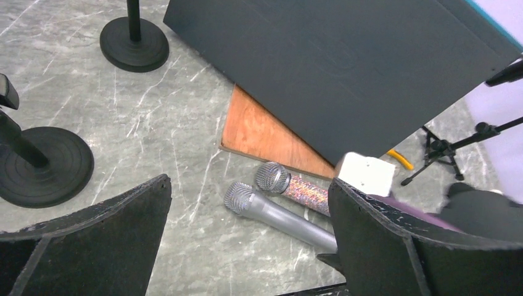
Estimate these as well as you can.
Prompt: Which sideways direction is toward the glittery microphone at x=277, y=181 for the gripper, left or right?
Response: Right.

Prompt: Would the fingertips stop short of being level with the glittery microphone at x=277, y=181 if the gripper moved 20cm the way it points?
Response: Nope.

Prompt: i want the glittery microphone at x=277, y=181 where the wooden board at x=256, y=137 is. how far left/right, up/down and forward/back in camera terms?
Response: Left: 3.2cm, then up: 7.2cm, then forward: 5.7cm.

